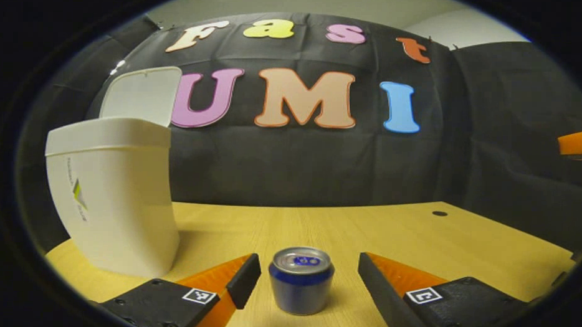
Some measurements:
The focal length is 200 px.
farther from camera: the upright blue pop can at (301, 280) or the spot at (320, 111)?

The spot at (320, 111) is deeper.

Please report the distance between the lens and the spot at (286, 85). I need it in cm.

Looks like 64.1 cm.

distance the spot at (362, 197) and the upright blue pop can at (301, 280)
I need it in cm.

63.7 cm

